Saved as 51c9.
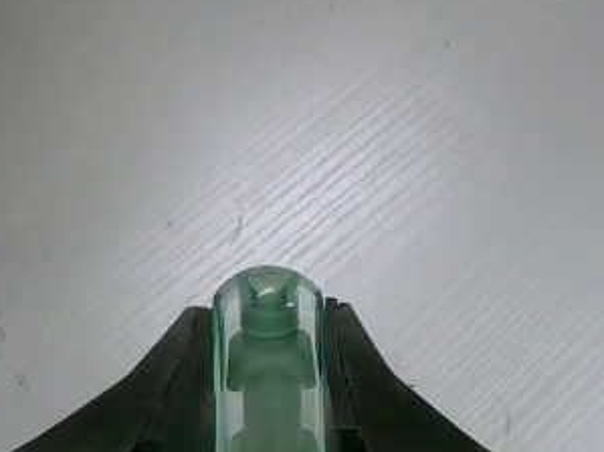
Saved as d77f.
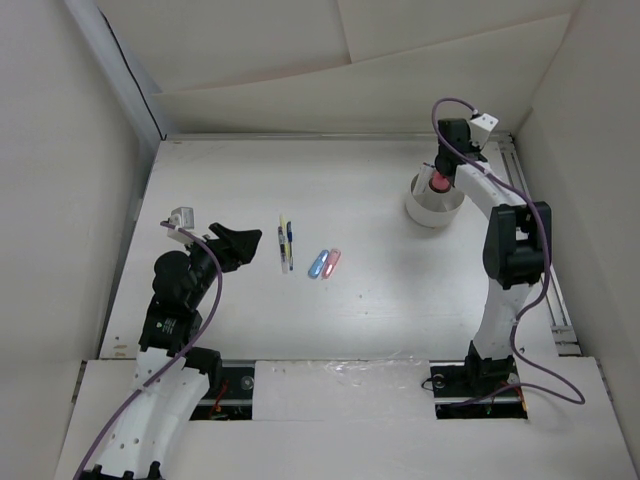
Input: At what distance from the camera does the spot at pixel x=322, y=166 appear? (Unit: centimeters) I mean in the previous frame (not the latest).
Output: The depth is 28.3 cm.
